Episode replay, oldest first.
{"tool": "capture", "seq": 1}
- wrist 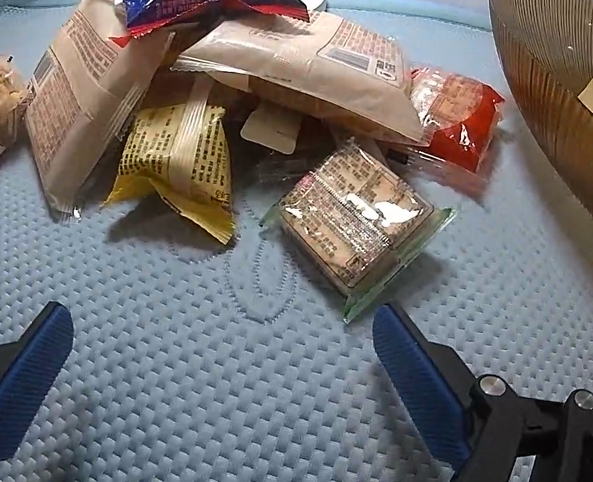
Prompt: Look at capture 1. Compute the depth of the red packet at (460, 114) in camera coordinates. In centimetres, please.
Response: 16.9

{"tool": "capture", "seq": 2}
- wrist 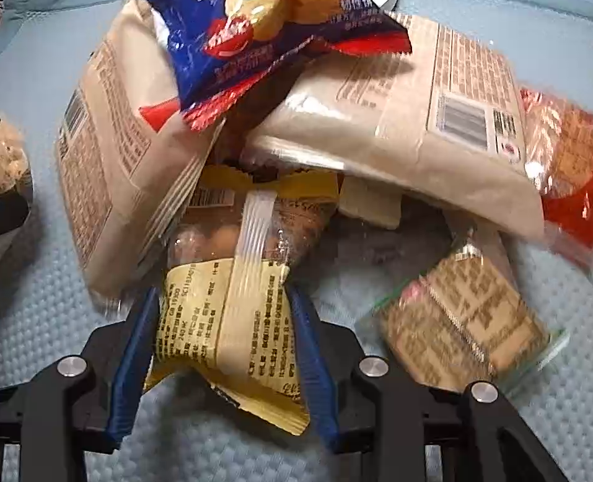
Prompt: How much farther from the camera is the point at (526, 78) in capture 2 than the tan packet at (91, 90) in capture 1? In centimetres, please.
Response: 4.5

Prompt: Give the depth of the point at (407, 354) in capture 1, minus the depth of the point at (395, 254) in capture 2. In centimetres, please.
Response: -5.5

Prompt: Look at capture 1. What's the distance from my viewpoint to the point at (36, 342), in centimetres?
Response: 7.8

